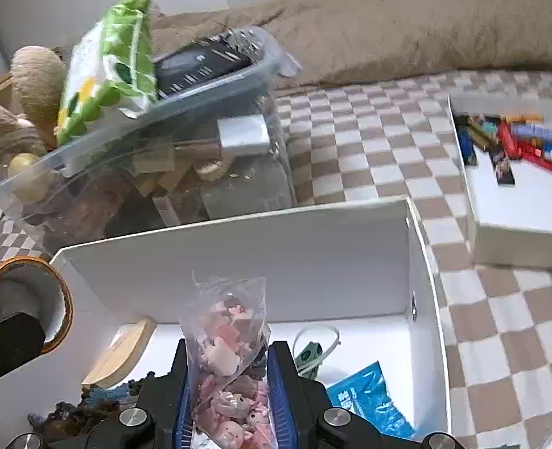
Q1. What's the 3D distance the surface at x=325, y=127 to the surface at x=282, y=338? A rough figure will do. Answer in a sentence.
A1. The vector from the surface at x=325, y=127 to the surface at x=282, y=338 has a length of 40 cm.

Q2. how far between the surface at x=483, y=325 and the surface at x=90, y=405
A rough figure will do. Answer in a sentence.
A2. From the surface at x=483, y=325 to the surface at x=90, y=405 it is 33 cm.

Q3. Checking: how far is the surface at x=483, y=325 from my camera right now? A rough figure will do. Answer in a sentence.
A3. Measured from the camera, the surface at x=483, y=325 is 25 cm away.

